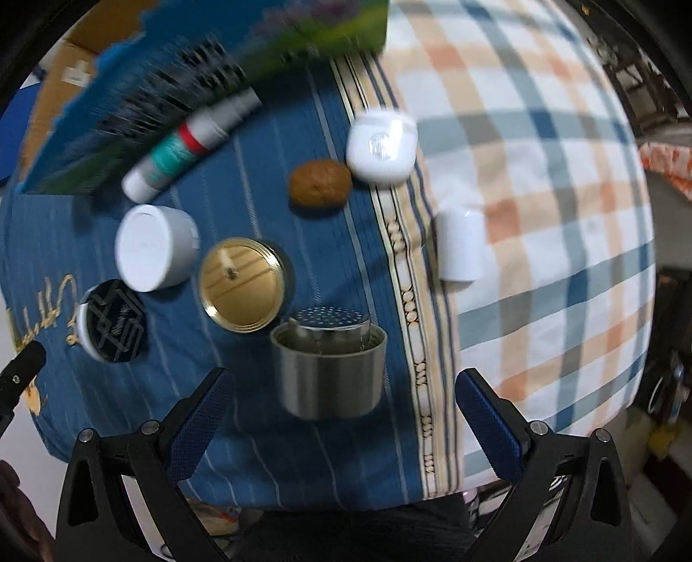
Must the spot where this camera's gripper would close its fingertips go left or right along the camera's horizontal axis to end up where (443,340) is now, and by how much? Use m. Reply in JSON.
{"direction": "right", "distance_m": 0.088}

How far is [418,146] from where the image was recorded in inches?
7.81

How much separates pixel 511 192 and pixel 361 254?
15.1cm

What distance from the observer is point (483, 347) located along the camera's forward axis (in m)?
0.221

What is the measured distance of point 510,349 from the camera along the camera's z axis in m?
0.219

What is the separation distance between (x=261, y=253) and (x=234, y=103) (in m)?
0.149

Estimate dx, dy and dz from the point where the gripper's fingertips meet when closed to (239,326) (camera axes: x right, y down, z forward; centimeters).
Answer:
(-8.6, -0.7, 7.7)

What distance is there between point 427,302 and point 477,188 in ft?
0.363

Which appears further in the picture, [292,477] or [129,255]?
[292,477]

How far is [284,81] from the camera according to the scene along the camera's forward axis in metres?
0.196

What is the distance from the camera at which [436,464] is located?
244mm

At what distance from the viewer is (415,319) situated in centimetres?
22.4

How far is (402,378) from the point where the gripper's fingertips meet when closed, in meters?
0.126

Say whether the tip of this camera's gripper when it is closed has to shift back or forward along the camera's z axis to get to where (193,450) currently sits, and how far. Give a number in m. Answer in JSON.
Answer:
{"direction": "back", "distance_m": 0.057}

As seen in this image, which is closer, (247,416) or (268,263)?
(268,263)

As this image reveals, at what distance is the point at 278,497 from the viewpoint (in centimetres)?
27.6

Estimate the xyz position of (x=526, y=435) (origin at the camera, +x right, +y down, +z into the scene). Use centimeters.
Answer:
(6.0, 4.7, 6.2)

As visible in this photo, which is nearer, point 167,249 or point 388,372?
point 167,249

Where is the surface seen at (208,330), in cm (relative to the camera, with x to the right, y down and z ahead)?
(-14.0, 4.2, 25.1)

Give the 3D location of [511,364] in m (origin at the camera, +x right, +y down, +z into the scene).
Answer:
(0.169, 0.075, 0.221)

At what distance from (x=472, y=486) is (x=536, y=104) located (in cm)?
45.7

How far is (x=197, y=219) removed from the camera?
0.753ft

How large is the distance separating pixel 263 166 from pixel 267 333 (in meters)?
0.156

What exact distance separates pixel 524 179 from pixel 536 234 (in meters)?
0.052

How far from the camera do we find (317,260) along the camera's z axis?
227mm
